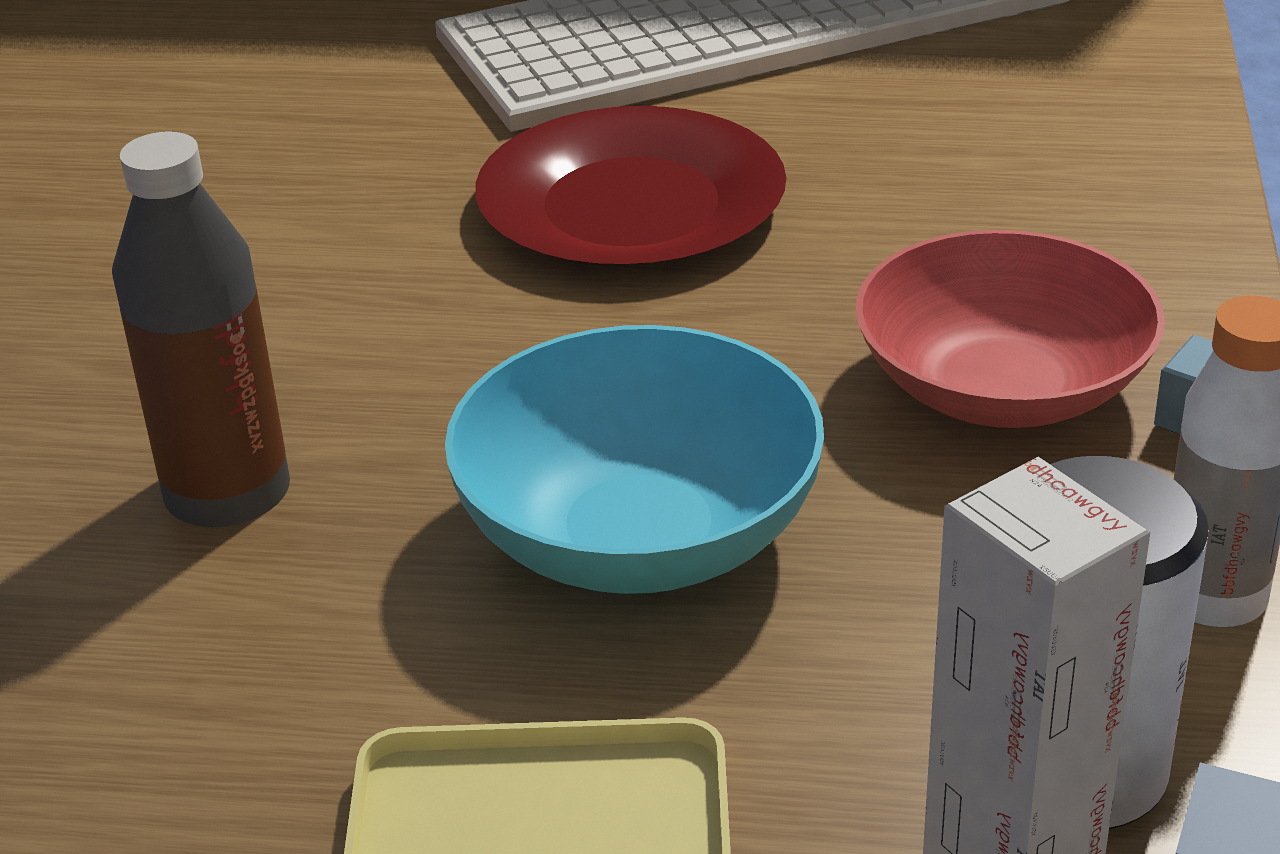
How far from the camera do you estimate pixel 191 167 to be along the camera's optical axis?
80.9 centimetres

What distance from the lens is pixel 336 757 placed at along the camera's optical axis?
779mm

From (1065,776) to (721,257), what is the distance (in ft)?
1.568

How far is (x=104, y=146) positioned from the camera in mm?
1164

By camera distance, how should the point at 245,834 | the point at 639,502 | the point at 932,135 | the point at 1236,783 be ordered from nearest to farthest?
the point at 1236,783
the point at 245,834
the point at 639,502
the point at 932,135

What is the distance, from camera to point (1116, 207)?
1.070 m

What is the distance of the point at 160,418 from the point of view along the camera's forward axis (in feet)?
2.827

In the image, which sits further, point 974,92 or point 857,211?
point 974,92

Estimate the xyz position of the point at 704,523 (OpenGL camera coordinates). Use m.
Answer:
(0.027, -0.040, -0.874)

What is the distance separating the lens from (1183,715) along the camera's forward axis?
77.9 cm

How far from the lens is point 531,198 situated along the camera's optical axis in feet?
3.562

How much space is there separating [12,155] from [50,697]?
448 mm

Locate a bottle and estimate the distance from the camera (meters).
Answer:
[196,341], 0.834 meters

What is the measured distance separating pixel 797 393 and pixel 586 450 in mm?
99

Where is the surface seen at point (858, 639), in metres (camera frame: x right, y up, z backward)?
(0.086, -0.083, -0.819)

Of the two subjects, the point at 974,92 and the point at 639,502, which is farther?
the point at 974,92

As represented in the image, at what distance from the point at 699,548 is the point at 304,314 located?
31.1 cm

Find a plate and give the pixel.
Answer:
(630,184)

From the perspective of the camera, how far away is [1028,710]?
59.4cm
